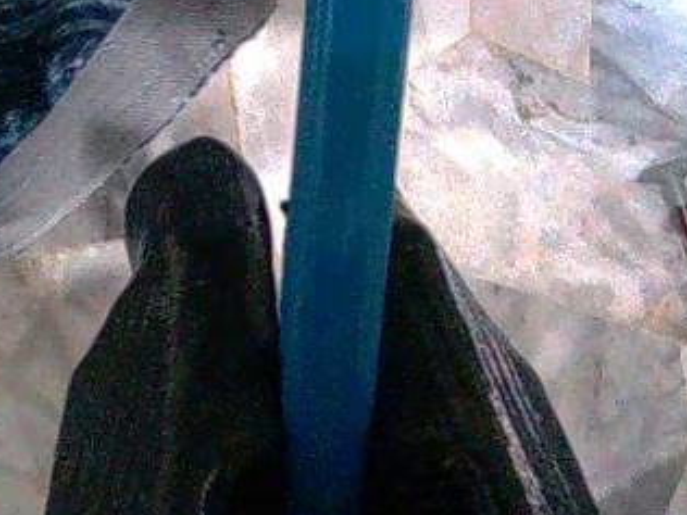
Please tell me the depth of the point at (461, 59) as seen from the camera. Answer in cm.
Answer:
106.1 centimeters.
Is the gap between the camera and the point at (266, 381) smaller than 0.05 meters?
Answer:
No.
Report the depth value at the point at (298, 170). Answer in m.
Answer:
0.062 meters.
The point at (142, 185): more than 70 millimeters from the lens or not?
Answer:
Yes.
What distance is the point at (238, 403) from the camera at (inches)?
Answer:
2.5 inches.
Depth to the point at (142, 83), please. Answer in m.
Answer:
0.171 meters.
